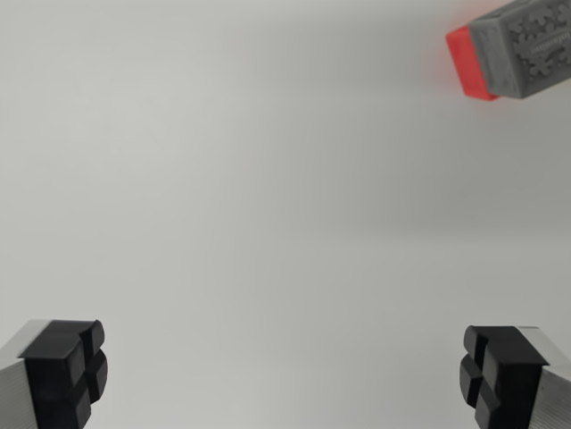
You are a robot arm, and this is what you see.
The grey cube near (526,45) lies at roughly 0.286 m from the camera.
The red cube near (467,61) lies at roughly 0.354 m from the camera.
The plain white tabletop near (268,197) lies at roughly 0.430 m from the camera.
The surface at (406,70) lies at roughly 0.391 m from the camera.
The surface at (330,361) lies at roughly 0.491 m from the camera.
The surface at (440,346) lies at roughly 0.483 m from the camera.
